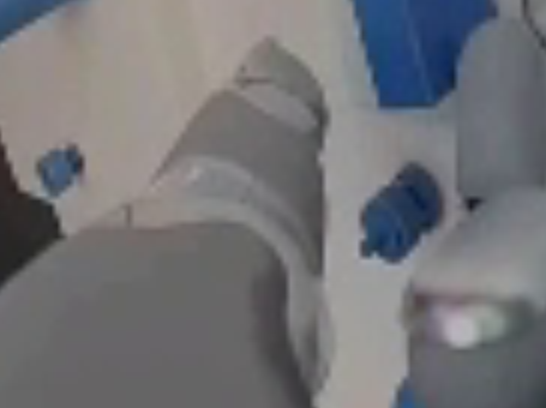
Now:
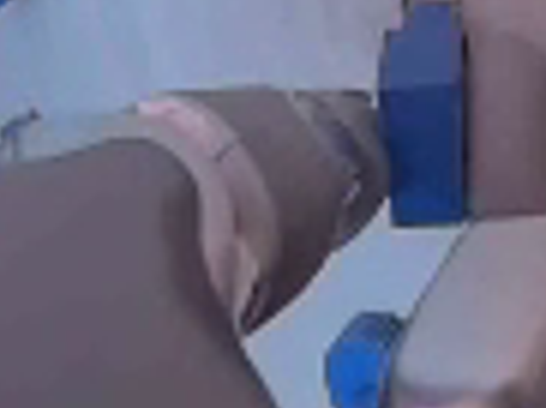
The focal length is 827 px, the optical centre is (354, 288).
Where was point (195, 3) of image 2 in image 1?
[265, 3]
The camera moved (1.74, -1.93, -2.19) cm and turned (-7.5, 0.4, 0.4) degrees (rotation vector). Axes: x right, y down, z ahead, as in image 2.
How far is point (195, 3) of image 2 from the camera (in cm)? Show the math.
Match in image 1: (265, 3)
Lens distortion: too large to triangulate
Depth: about 19.9 cm
